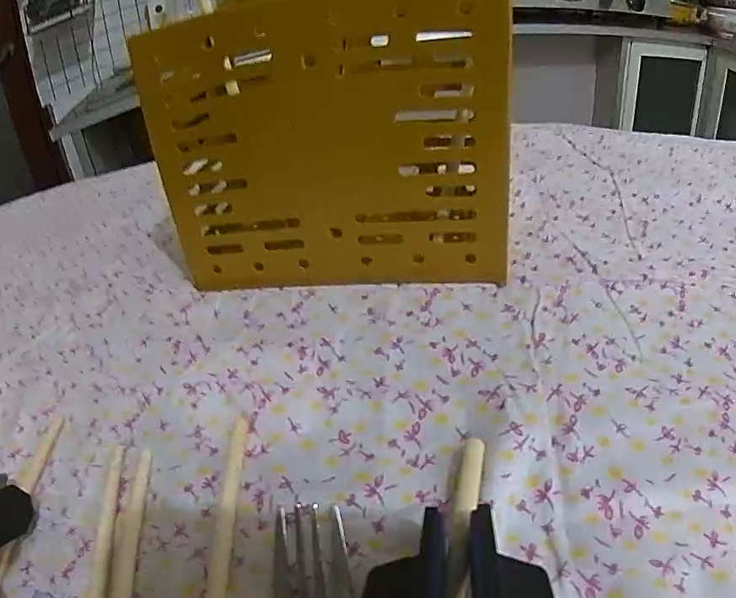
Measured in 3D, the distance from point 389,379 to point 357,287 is 2.4 inches.
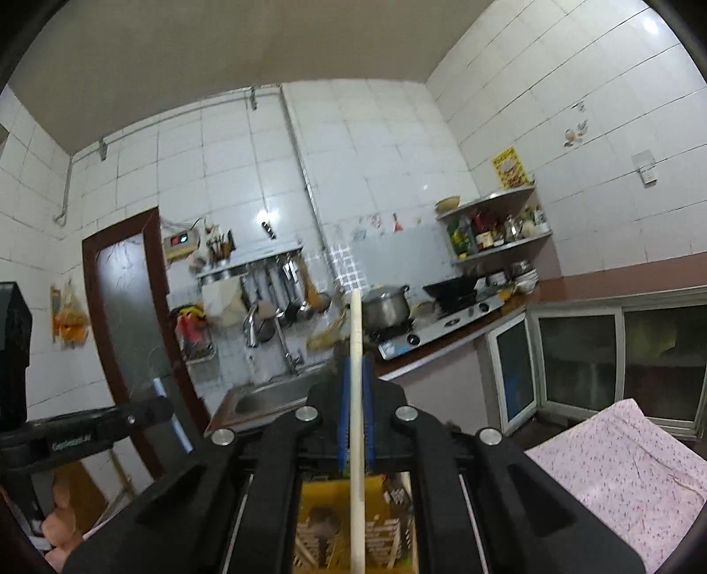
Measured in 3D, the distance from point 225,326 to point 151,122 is 62.2 inches.
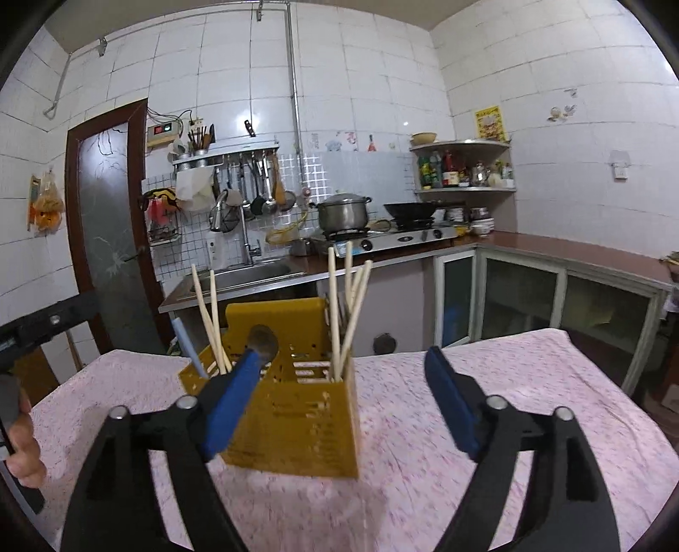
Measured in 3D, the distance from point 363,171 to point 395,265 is 29.5 inches.
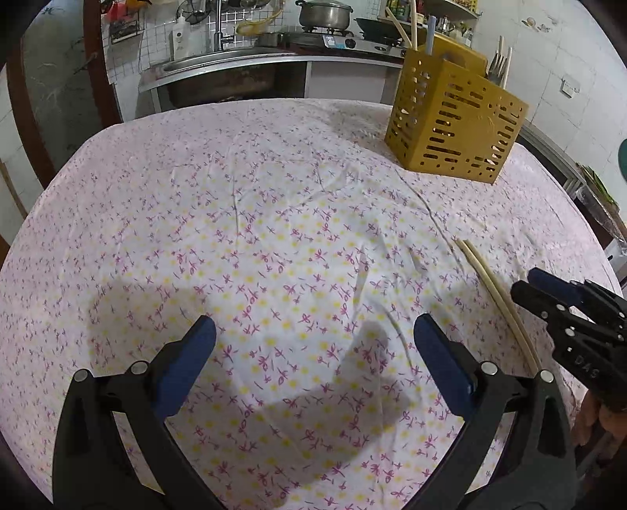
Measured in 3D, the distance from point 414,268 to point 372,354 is 2.7 inches.
